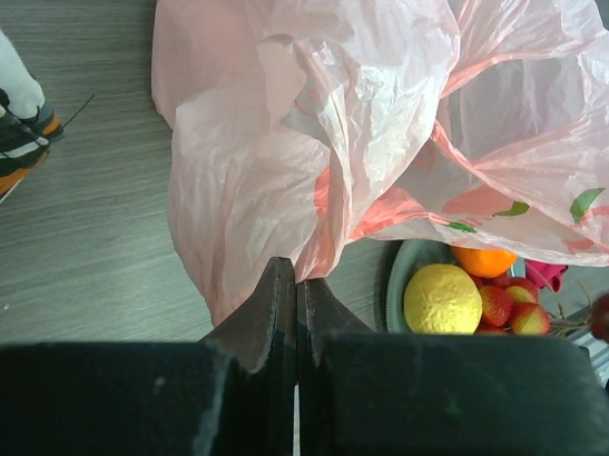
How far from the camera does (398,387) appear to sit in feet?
0.106

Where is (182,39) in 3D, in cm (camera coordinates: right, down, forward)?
(-8.1, -12.5, 28.5)

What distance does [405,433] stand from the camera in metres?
0.030

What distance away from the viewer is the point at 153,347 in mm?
34

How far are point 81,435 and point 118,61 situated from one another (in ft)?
1.101

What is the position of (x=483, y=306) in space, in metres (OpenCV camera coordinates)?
(0.177, 0.077, 0.432)

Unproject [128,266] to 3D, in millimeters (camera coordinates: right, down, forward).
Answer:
(-131, 28, 325)

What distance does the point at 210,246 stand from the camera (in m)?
0.166

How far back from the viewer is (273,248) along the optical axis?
0.148 metres

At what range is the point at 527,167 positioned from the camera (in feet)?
0.819

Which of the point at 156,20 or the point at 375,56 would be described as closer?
the point at 375,56

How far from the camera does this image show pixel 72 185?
0.303 m

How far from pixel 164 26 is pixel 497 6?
8.47 inches

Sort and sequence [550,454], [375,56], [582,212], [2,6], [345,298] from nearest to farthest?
[550,454]
[375,56]
[582,212]
[2,6]
[345,298]

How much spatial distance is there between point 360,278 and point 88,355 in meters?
0.409

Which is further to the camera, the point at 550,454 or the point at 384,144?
the point at 384,144

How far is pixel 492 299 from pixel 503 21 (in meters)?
0.279

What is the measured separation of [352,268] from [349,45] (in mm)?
311

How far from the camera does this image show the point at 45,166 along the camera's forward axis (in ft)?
0.964

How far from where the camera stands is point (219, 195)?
16.5cm

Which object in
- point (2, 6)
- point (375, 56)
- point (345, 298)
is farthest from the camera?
point (345, 298)

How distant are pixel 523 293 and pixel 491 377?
470 mm

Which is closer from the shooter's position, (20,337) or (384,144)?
(384,144)
